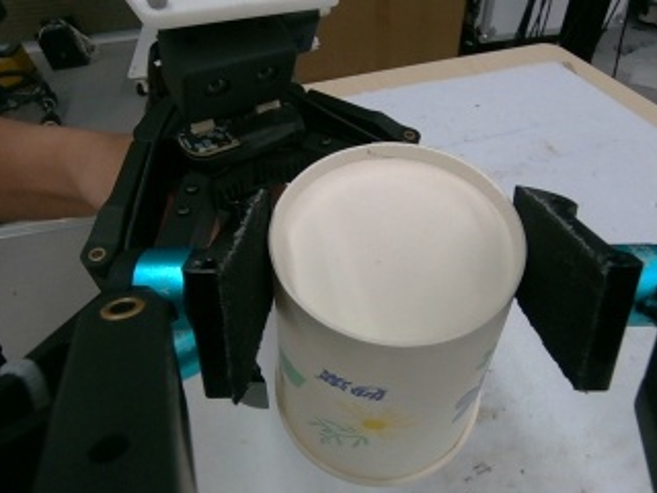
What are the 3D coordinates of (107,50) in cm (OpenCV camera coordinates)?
(-110.6, -98.9, 230.6)

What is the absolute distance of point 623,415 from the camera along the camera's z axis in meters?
0.242

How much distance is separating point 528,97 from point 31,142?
0.475 m

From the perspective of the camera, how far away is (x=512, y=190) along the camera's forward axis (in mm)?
384

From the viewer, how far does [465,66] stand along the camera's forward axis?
57.8 cm

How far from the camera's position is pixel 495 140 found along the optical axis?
439 millimetres

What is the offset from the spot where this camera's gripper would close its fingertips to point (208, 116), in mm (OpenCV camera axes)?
(-60, -54, 55)

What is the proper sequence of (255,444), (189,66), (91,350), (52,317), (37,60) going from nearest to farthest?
(91,350) → (189,66) → (255,444) → (52,317) → (37,60)

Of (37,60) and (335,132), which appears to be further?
(37,60)

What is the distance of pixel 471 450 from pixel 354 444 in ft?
0.519

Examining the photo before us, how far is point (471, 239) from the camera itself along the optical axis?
9.2 cm

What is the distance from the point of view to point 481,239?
92 mm

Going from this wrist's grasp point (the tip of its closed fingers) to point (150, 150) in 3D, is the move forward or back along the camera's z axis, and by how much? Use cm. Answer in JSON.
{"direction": "forward", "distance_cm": 5.2}

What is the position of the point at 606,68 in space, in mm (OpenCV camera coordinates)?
(1263, -808, 1933)

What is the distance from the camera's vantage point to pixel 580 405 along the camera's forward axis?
248 mm

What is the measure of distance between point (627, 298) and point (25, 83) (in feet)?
7.706

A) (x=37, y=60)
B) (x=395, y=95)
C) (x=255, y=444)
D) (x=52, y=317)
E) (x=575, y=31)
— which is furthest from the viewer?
(x=37, y=60)

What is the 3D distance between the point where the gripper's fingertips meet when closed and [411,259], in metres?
0.022

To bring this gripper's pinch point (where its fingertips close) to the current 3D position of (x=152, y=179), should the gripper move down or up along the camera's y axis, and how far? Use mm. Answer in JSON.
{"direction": "up", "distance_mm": 30}

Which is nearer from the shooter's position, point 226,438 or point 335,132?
point 335,132

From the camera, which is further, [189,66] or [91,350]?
[189,66]

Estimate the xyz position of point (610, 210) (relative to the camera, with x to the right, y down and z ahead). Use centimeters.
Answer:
(23.8, -3.0, 35.9)

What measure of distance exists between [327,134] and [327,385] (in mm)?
119

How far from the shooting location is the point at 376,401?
93mm

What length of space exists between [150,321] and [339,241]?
41mm

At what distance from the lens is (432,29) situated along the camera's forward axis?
5.885 ft

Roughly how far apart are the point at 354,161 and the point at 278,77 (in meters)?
0.076
